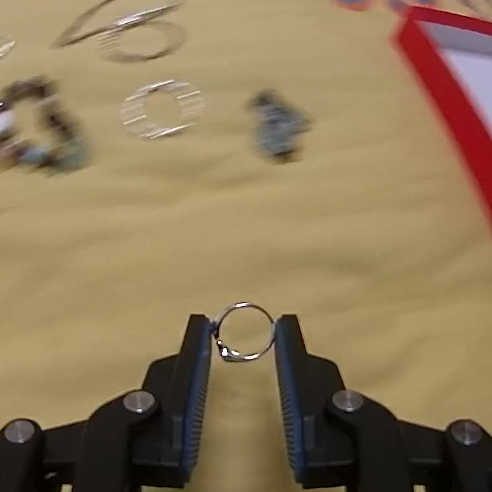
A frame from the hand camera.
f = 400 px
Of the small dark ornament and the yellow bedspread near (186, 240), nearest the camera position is the yellow bedspread.
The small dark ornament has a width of 3.7 cm.
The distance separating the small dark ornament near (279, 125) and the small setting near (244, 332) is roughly 12.4 cm.
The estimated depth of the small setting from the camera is 16.8 cm.
